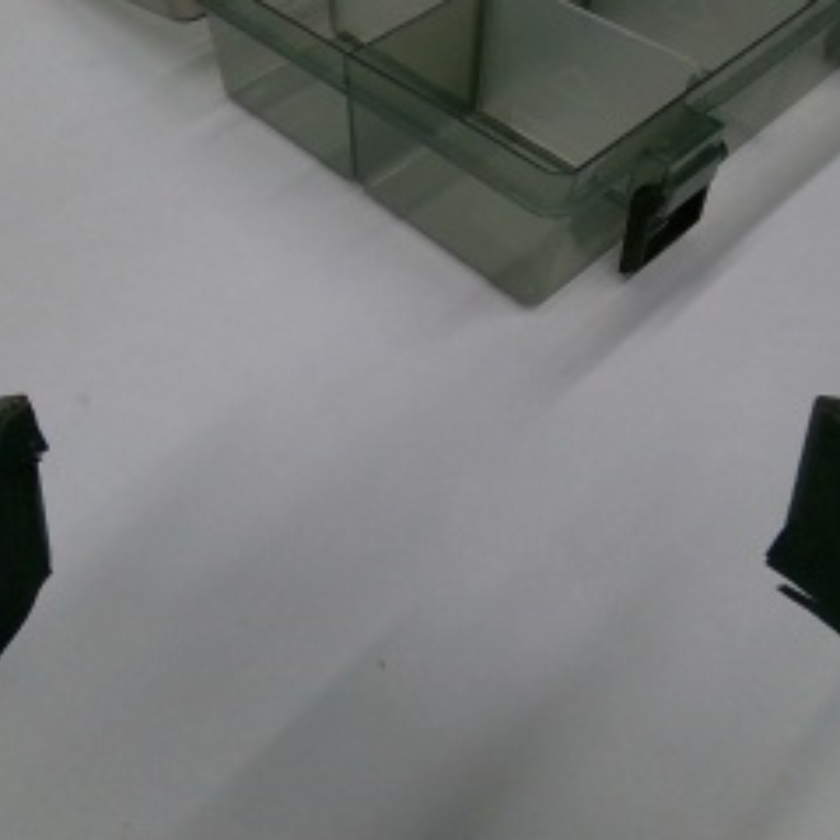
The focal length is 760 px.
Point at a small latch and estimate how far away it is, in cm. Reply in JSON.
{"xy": [666, 204], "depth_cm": 16.9}
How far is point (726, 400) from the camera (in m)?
0.168
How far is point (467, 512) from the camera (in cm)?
15.6
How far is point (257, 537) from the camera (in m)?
0.155
